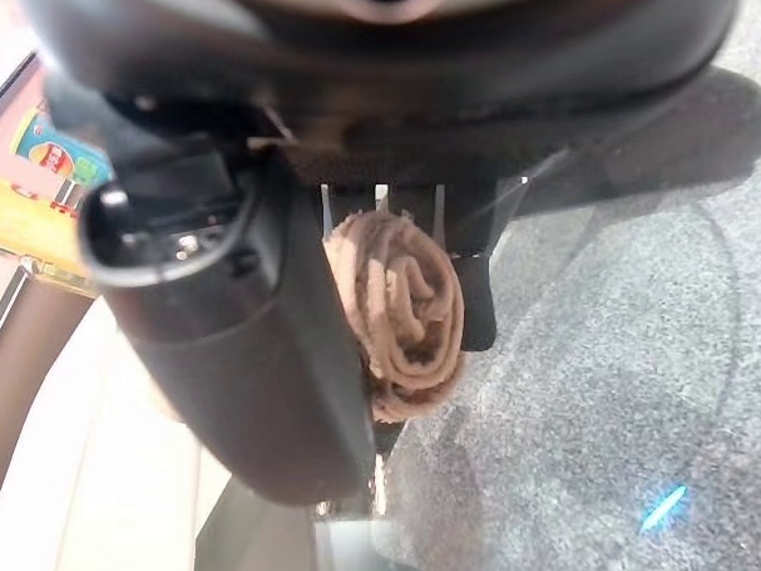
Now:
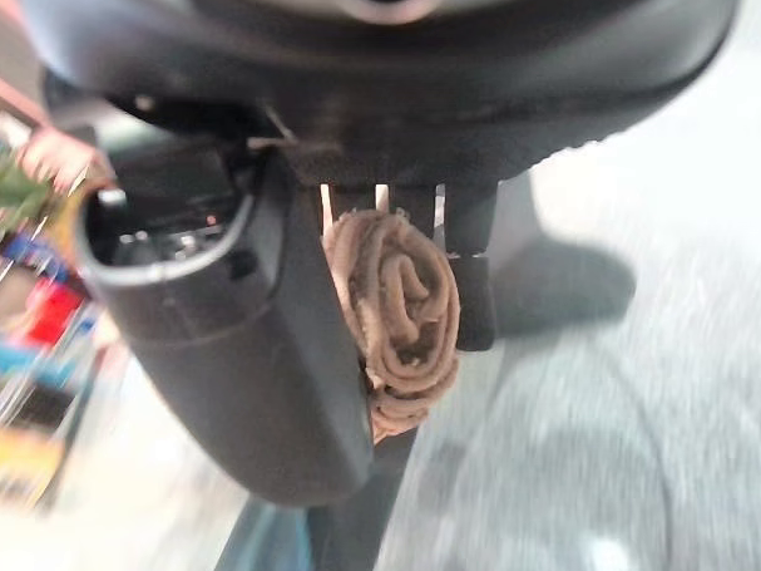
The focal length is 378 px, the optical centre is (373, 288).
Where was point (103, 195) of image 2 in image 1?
on the gripper
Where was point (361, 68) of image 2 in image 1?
on the gripper
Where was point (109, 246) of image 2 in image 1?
on the gripper
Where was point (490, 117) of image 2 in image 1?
on the gripper
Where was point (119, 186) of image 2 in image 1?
on the gripper
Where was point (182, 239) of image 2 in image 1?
on the gripper
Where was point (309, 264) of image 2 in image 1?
on the gripper
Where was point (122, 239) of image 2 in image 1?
on the gripper
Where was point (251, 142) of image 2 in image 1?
on the gripper
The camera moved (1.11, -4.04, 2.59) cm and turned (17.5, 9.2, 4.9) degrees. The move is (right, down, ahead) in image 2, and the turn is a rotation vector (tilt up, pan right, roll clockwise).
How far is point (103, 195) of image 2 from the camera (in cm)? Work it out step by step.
Same point in image 1: it moves with the camera, so can't triangulate
Depth ≈ 6.0 cm
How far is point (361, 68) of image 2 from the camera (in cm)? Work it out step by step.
Same point in image 1: it moves with the camera, so can't triangulate
Depth ≈ 4.6 cm
